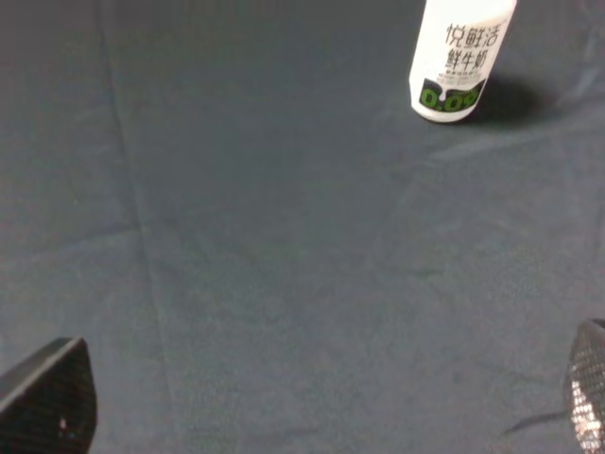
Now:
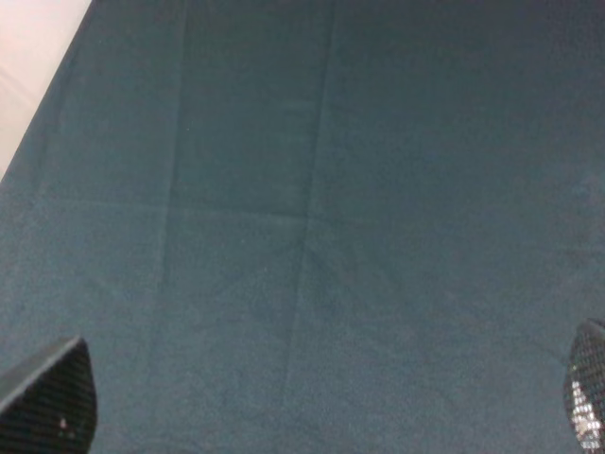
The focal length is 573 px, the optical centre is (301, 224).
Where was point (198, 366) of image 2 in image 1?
hidden
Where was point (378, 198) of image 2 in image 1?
[206, 182]
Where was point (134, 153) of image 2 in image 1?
out of view
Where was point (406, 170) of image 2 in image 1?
[224, 146]
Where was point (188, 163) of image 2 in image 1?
out of view
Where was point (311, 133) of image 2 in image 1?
[116, 139]
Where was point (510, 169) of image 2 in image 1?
[321, 114]
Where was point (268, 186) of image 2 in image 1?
[88, 208]
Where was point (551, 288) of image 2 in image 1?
[389, 211]
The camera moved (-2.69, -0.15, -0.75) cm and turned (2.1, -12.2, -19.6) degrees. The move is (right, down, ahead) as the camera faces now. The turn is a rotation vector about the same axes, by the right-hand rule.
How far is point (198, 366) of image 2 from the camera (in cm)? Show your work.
In image 1: hidden, so can't triangulate
Estimated depth ~ 35.3 cm
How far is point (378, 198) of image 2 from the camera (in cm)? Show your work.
In image 1: (206, 182)
Lens distortion: small
Without the rotation = (206, 182) rotated by (-2.1, 12.2, 19.6) degrees = (342, 195)
Parallax in x = 342 - 378 = -36 px
Pixels from centre = 342 - 301 = 41 px
Depth = (focal length * move right - pixels from centre * move ahead) / parallax = (573 * (-2.69) - 41 * (-0.75)) / (-36) = (-1541.37 - (-30.75)) / (-36) = -1510.62 / (-36) = 42.0 cm
